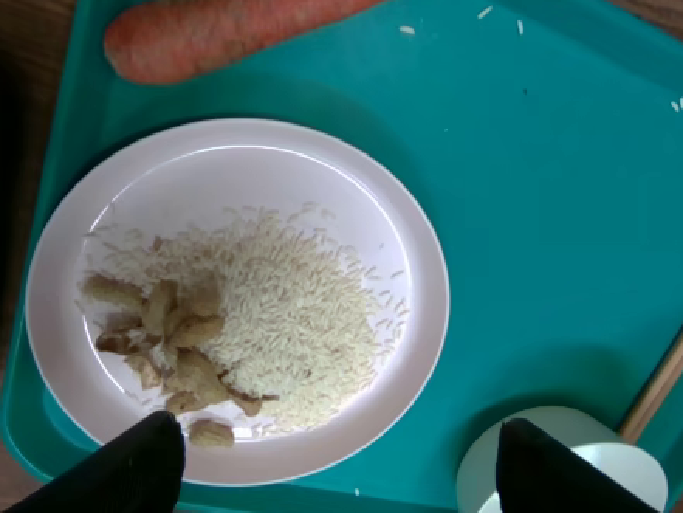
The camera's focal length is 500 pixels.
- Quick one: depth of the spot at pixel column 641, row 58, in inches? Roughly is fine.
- 9 in.
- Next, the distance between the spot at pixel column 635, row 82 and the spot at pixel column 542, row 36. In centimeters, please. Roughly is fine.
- 5 cm.
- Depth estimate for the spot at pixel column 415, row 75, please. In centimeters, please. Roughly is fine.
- 22 cm.
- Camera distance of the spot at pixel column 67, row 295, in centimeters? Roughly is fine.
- 22 cm.
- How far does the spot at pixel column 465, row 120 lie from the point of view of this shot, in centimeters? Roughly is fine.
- 23 cm.
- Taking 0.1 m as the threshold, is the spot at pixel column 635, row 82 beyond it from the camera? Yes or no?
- Yes.
